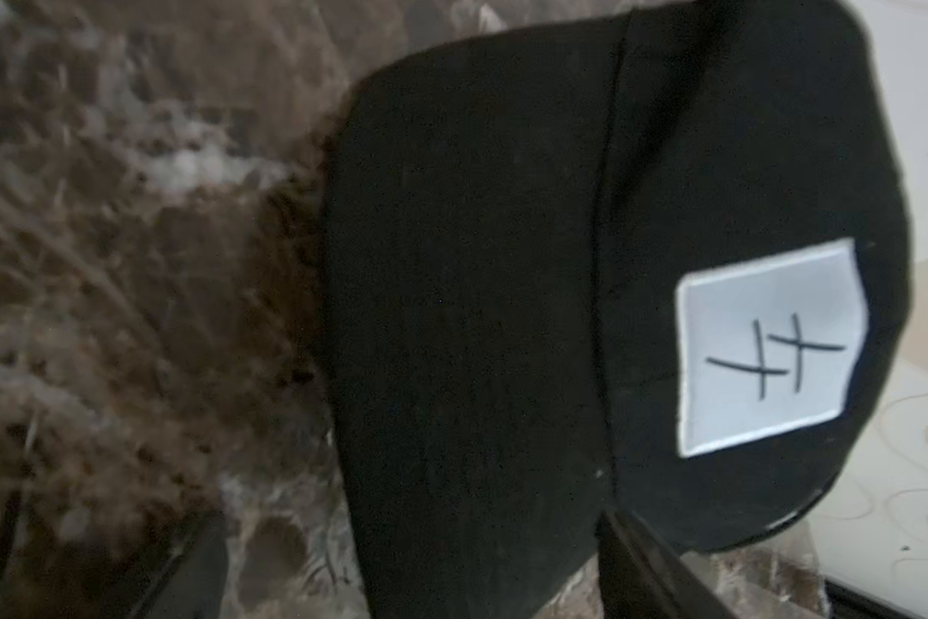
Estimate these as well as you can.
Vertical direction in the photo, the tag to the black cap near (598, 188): up.
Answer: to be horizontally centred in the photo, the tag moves left.
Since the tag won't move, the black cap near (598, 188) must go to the right in the image to meet it.
